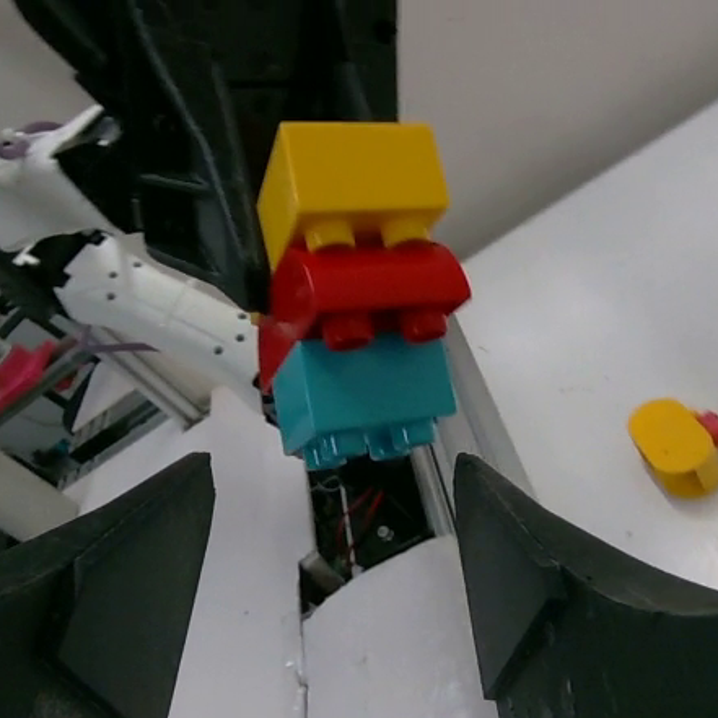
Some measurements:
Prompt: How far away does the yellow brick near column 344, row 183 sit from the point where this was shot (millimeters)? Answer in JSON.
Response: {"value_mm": 120}

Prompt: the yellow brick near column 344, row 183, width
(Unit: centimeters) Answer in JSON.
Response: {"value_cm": 2.3}

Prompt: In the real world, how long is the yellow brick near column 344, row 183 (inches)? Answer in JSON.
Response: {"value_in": 1.5}

